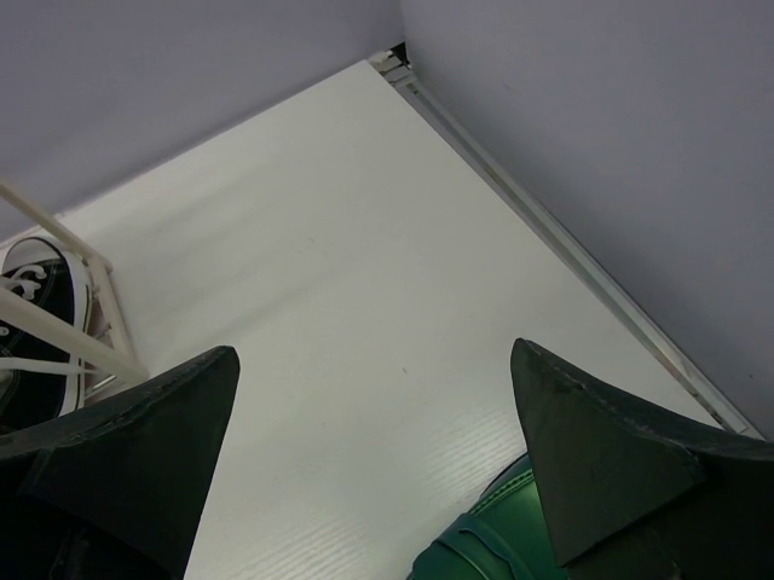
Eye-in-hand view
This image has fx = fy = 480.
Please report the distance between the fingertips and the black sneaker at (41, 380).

17 inches

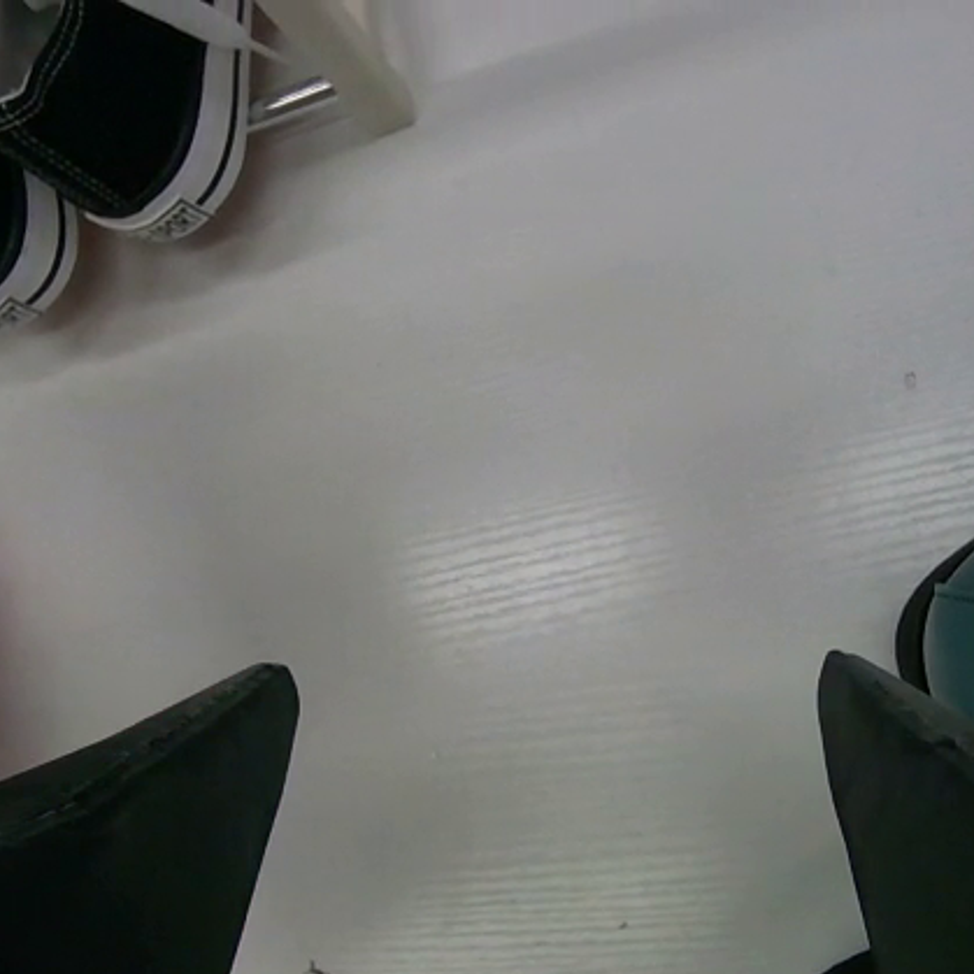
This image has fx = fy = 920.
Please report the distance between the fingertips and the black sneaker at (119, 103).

10 inches

